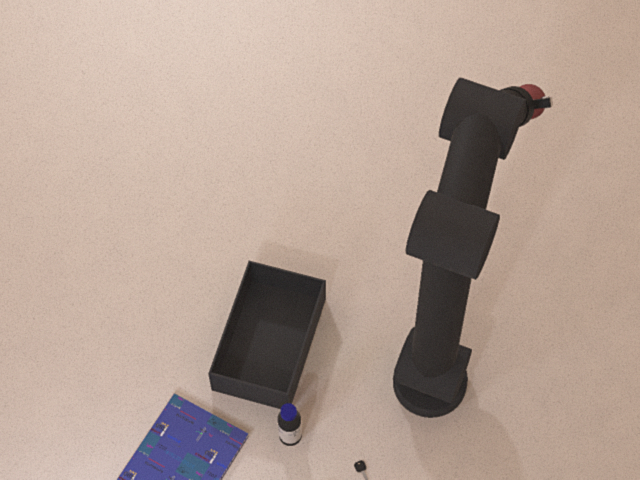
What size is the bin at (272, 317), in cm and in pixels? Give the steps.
Physical span ≈ 26.8 cm
Edge pixels: (246, 399), (288, 270)
Span in the image = √((288 - 246)² + (399 - 270)²) = 136 px
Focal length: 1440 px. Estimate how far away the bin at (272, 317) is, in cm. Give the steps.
Depth = focal length · physical span / span in the image = 1440 · 26.8 / 136 = 283.8 cm
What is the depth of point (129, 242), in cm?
294.7
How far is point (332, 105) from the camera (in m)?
3.102
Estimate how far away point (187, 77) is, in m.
3.141
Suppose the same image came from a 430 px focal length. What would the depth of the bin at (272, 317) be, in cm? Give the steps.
Depth = focal length · physical span / span in the image = 430 · 26.8 / 136 = 84.7 cm
